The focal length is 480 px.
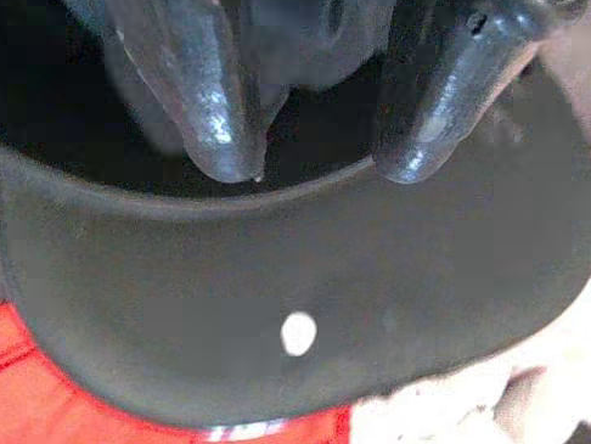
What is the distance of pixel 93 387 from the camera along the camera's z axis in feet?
0.83

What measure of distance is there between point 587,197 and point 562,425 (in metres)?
0.46

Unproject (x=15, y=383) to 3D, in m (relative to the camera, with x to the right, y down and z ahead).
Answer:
(-0.290, 0.167, 0.505)

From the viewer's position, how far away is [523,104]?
0.37 metres

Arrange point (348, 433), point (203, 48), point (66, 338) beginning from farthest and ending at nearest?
point (348, 433)
point (66, 338)
point (203, 48)

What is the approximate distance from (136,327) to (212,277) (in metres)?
0.05

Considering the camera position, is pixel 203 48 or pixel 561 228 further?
pixel 561 228

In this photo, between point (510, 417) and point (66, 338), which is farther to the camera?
point (510, 417)

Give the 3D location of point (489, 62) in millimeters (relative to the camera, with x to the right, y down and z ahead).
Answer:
(25, -21, 62)

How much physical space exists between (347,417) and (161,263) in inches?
18.94

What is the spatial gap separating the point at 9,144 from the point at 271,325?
0.16m

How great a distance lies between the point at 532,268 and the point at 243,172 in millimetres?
284

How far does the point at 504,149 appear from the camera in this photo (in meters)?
0.35

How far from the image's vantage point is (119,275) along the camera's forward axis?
0.26 m

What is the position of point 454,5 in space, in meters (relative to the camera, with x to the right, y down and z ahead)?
(0.020, -0.027, 0.060)

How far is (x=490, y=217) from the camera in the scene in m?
0.33

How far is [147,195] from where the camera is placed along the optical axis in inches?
8.93

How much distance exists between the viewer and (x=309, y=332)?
27.6 cm

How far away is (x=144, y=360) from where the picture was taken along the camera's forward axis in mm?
256

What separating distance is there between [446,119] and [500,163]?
0.982 feet

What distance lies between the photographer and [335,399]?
0.912 feet

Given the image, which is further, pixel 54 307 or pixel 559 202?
pixel 559 202

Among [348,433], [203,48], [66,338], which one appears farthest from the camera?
[348,433]
